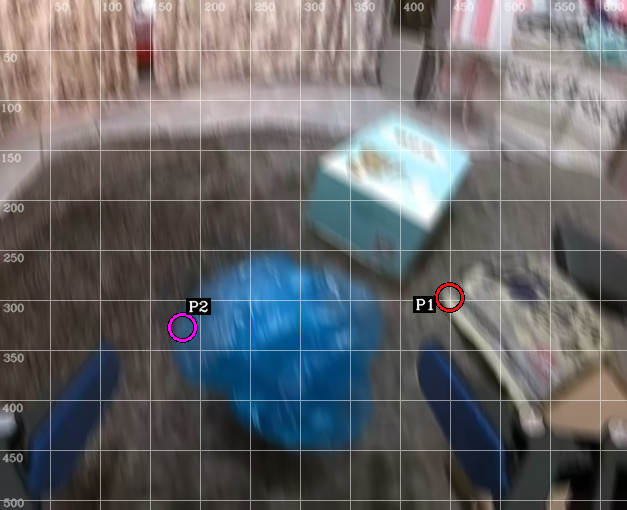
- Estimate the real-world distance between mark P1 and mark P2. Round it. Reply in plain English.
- My estimate is 0.15 meters.
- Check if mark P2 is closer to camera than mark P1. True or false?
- true
